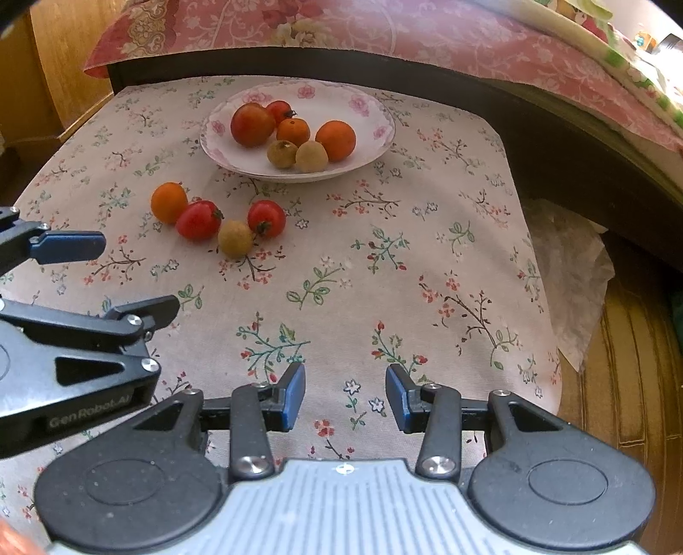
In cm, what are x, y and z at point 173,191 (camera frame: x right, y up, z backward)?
(-13.3, 8.1, -21.2)

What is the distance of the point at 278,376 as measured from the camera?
18.5 centimetres

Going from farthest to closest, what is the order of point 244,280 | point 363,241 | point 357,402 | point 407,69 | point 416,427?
point 407,69 → point 363,241 → point 244,280 → point 357,402 → point 416,427

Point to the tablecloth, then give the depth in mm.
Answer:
(383, 265), 227 mm

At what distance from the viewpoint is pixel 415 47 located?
0.300 meters

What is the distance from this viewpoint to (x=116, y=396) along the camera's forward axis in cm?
8.0

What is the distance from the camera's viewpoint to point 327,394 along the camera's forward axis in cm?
18.3

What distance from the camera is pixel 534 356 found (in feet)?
0.658

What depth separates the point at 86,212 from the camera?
0.746ft

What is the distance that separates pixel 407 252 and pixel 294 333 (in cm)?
10.2

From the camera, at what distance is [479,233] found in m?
0.246

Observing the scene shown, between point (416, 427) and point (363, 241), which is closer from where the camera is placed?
point (416, 427)

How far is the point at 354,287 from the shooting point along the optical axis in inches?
8.59

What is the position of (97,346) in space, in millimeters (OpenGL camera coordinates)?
(-92, -19, -91)

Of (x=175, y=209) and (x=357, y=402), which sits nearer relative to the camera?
(x=357, y=402)

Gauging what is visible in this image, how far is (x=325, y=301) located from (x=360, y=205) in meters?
0.091

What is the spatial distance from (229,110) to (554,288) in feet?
2.027

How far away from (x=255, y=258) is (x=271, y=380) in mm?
89
